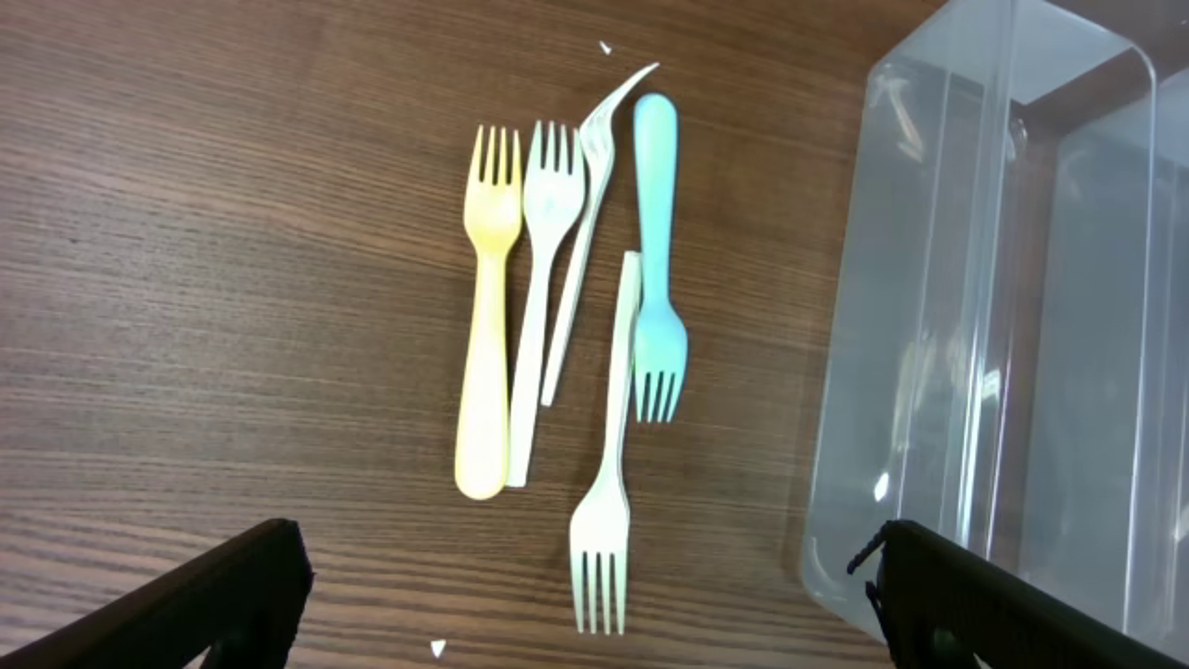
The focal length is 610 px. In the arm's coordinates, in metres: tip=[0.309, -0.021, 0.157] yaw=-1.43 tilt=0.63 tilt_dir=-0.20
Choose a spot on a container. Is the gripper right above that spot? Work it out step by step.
Container: pixel (1006, 411)
Where the gripper would land: (497, 467)
Gap right in the picture ≈ 0.281 m
Gap up in the picture ≈ 0.026 m
Picture right, in the arm's axes = (cos(yaw), sin(yaw)) = (cos(-1.43), sin(-1.43)) = (0.140, -0.990)
Picture up, in the arm's axes = (-sin(yaw), cos(yaw)) = (0.990, 0.140)
Move = gap right × picture right + gap up × picture up = 0.281 × (0.140, -0.990) + 0.026 × (0.990, 0.140) = (0.065, -0.275) m
New position = tip + move = (0.309, -0.021) + (0.065, -0.275) = (0.374, -0.296) m
Length of the move = √(0.065² + (-0.275)²) = 0.283 m
Lined up (within 0.02 m)? 0.283 ≥ 0.02, so no
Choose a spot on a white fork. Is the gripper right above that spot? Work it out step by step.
White fork: pixel (601, 521)
Where the gripper would land: (497, 467)
Gap right in the picture ≈ 0.046 m
Gap up in the picture ≈ -0.024 m
Picture right, in the arm's axes = (cos(yaw), sin(yaw)) = (cos(-1.43), sin(-1.43)) = (0.140, -0.990)
Picture up, in the arm's axes = (-sin(yaw), cos(yaw)) = (0.990, 0.140)
Move = gap right × picture right + gap up × picture up = 0.046 × (0.140, -0.990) + (-0.024) × (0.990, 0.140) = (-0.017, -0.049) m
New position = tip + move = (0.309, -0.021) + (-0.017, -0.049) = (0.292, -0.070) m
Length of the move = √((-0.017)² + (-0.049)²) = 0.052 m
Lined up (within 0.02 m)? 0.052 ≥ 0.02, so no
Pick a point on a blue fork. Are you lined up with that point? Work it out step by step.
Blue fork: pixel (662, 341)
Where the gripper would land: (497, 467)
Gap right in the picture ≈ 0.072 m
Gap up in the picture ≈ 0.055 m
Picture right, in the arm's axes = (cos(yaw), sin(yaw)) = (cos(-1.43), sin(-1.43)) = (0.140, -0.990)
Picture up, in the arm's axes = (-sin(yaw), cos(yaw)) = (0.990, 0.140)
Move = gap right × picture right + gap up × picture up = 0.072 × (0.140, -0.990) + 0.055 × (0.990, 0.140) = (0.065, -0.064) m
New position = tip + move = (0.309, -0.021) + (0.065, -0.064) = (0.374, -0.085) m
Length of the move = √(0.065² + (-0.064)²) = 0.091 m
Lined up (within 0.02 m)? 0.091 ≥ 0.02, so no
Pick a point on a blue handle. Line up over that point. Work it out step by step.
Blue handle: pixel (654, 108)
Where the gripper would land: (497, 467)
Gap right in the picture ≈ 0.070 m
Gap up in the picture ≈ 0.169 m
Picture right, in the arm's axes = (cos(yaw), sin(yaw)) = (cos(-1.43), sin(-1.43)) = (0.140, -0.990)
Picture up, in the arm's axes = (-sin(yaw), cos(yaw)) = (0.990, 0.140)
Move = gap right × picture right + gap up × picture up = 0.070 × (0.140, -0.990) + 0.169 × (0.990, 0.140) = (0.177, -0.046) m
New position = tip + move = (0.309, -0.021) + (0.177, -0.046) = (0.486, -0.067) m
Length of the move = √(0.177² + (-0.046)²) = 0.183 m
Lined up before moving (within 0.02 m)? 0.183 ≥ 0.02, so no
